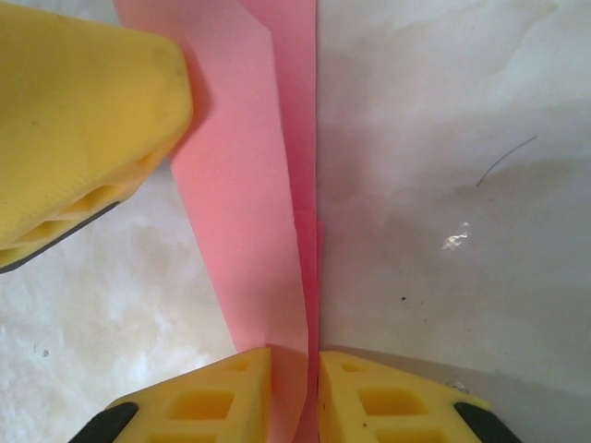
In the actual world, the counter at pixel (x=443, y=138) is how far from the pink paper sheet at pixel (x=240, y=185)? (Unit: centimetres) 5.1 cm
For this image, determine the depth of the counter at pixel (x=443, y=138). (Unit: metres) 0.079 m
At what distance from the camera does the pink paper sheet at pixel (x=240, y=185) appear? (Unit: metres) 0.096 m
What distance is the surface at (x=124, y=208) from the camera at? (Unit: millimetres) 136 mm
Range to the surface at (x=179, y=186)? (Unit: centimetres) 10.3 cm
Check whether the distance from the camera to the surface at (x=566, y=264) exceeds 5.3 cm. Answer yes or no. Yes
